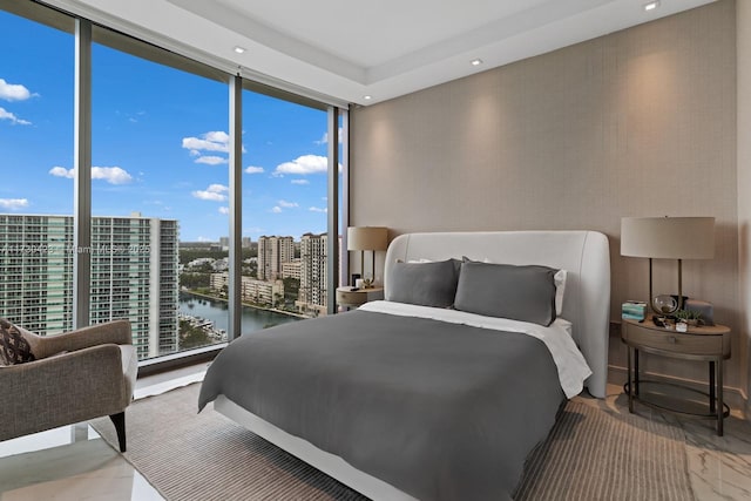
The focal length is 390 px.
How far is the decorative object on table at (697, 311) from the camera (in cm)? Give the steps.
Opposite edges: (684, 311), (713, 311)
Actual size ≈ 19.5 cm
Apparent size = 713 - 684 = 29 px
Distance = focal length × actual size / apparent size = 390 × 19.5 / 29 = 262.2 cm
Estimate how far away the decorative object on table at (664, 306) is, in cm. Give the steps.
Opposite edges: (653, 304), (678, 304)
Actual size ≈ 16.9 cm
Apparent size = 678 - 653 = 25 px
Distance = focal length × actual size / apparent size = 390 × 16.9 / 25 = 263.6 cm
